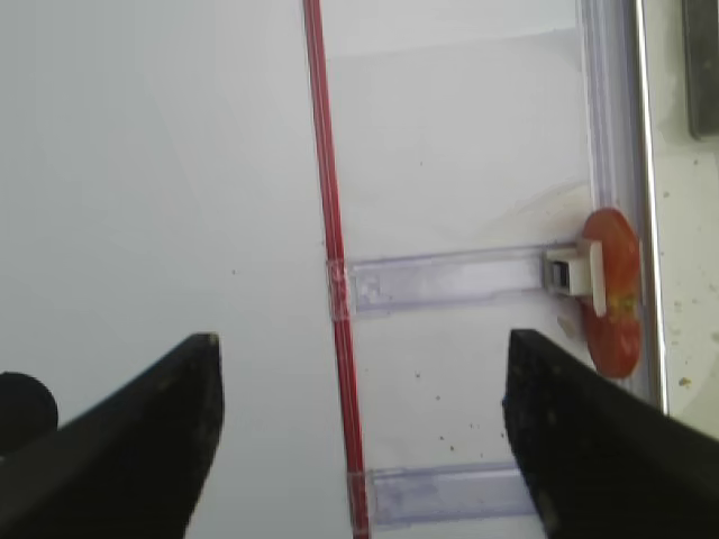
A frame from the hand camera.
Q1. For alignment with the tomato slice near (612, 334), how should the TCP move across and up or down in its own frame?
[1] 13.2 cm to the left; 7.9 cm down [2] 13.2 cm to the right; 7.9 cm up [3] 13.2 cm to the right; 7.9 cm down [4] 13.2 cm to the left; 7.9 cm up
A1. [3] 13.2 cm to the right; 7.9 cm down

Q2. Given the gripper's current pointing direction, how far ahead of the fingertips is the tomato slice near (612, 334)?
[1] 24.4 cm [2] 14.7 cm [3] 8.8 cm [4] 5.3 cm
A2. [2] 14.7 cm

